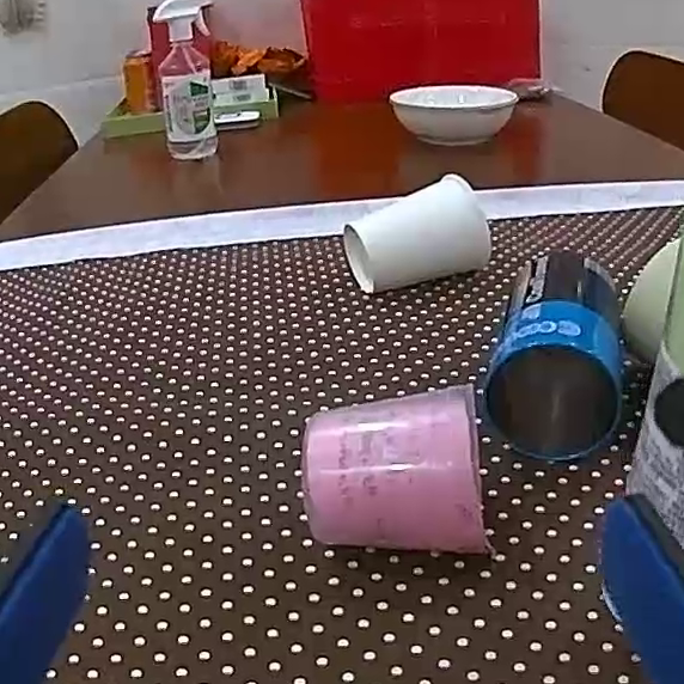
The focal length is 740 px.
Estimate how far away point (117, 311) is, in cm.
52.9
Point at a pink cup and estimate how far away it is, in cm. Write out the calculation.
Pixel: (396, 482)
Edges: (304, 482), (480, 468)
Span in pixels = sqrt((480 - 304)^2 + (482 - 468)^2) = 177 px
Actual span ≈ 6.7 cm
Distance = focal length * actual span / span in pixels = 740 * 6.7 / 177 = 28.0 cm
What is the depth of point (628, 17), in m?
1.426
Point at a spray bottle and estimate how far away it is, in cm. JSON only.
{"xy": [187, 87], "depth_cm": 91.4}
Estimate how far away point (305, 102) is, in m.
1.284
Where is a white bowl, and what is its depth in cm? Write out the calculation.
Pixel: (453, 111)
Edges: (395, 115), (512, 115)
Span in pixels = 512 - 395 = 117 px
Actual span ≈ 15.2 cm
Distance = focal length * actual span / span in pixels = 740 * 15.2 / 117 = 96.1 cm
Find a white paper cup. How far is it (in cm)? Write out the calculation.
Pixel: (417, 233)
Edges: (407, 197), (427, 282)
Span in pixels = sqrt((427 - 407)^2 + (282 - 197)^2) = 87 px
Actual span ≈ 6.1 cm
Distance = focal length * actual span / span in pixels = 740 * 6.1 / 87 = 51.9 cm
